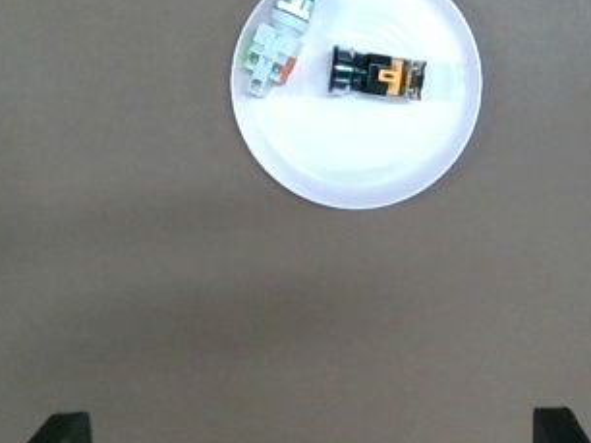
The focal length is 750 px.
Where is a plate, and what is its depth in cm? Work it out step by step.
Position in the image: (352, 171)
Edges: (230, 84), (481, 84)
Span in pixels = 481 - 230 = 251 px
Real span ≈ 18.5 cm
Distance from the camera = focal length * real span / span in pixels = 750 * 18.5 / 251 = 55.3 cm
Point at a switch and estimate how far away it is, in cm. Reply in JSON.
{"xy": [377, 76], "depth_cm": 52.8}
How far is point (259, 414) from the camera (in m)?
0.589
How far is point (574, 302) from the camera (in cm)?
57.5
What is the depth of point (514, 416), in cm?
58.4
